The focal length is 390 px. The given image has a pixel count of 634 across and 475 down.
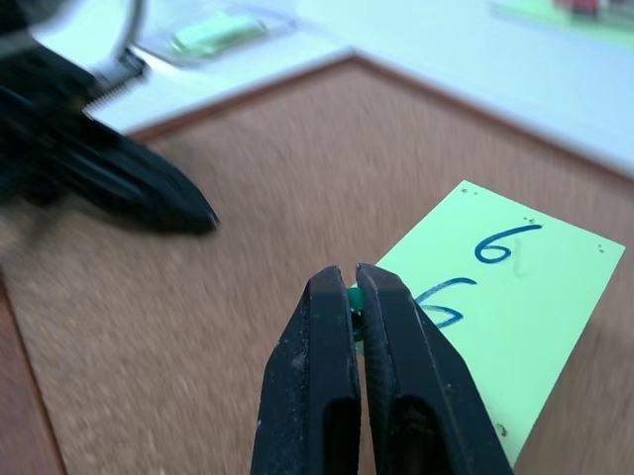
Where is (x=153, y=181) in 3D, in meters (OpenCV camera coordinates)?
(-0.069, -0.025, 0.170)

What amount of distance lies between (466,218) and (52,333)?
0.517 ft

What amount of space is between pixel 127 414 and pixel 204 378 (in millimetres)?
26

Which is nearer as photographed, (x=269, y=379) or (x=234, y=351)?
(x=269, y=379)

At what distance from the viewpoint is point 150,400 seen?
12.8cm

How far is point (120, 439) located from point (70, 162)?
117 mm

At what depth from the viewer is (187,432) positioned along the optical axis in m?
0.121

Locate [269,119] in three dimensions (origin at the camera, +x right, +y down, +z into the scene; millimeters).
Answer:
(-27, -77, 251)

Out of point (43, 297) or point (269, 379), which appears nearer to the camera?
point (269, 379)

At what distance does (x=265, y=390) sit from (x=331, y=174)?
0.527 feet

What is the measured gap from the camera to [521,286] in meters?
0.117

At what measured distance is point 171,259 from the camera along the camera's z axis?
0.170 metres

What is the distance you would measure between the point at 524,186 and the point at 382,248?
0.091 meters

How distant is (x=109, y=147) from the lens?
17.4 cm

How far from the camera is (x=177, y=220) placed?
17.4 centimetres

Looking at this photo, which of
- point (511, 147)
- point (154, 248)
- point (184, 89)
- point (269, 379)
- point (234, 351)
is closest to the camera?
point (269, 379)

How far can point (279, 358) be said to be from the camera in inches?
2.69

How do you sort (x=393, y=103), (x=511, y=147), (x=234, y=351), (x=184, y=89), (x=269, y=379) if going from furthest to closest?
(x=184, y=89)
(x=393, y=103)
(x=511, y=147)
(x=234, y=351)
(x=269, y=379)

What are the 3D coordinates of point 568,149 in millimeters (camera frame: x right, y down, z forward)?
(149, -51, 223)

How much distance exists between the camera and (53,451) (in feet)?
0.386

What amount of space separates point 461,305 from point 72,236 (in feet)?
0.556

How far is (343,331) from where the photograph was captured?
0.070m
